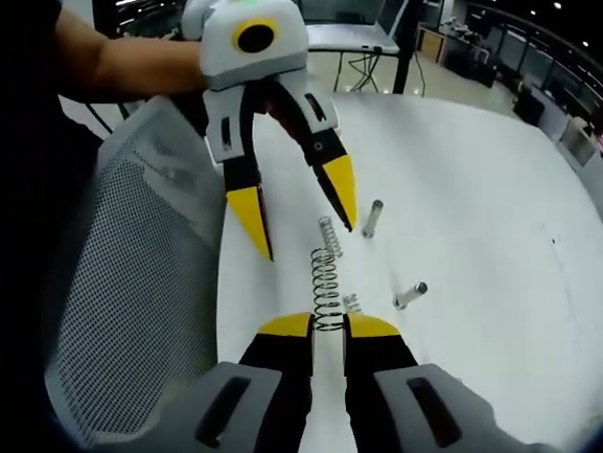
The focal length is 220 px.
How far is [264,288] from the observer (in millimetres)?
235

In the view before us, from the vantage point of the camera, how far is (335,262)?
0.25 m

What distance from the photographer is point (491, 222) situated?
0.847 ft

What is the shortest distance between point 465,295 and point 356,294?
14.1cm

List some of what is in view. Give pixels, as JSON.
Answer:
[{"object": "held spring", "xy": [323, 282]}]

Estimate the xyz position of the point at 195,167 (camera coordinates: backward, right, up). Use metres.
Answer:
(-0.289, -0.155, 0.083)

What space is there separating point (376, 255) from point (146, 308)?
263 millimetres

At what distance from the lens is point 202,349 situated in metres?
0.22

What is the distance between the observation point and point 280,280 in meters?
0.24

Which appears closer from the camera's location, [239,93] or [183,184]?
[239,93]

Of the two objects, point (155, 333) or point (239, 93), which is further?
point (155, 333)

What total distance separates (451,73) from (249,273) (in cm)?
507.4

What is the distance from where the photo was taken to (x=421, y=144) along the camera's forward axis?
1.184 feet

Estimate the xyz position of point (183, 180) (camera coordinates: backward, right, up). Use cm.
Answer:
(-26.9, -16.3, 6.1)

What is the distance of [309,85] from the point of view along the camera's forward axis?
0.14 meters

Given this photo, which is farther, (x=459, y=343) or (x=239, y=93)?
(x=459, y=343)

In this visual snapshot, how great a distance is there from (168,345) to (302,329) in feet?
0.61

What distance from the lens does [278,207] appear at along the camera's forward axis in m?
0.29
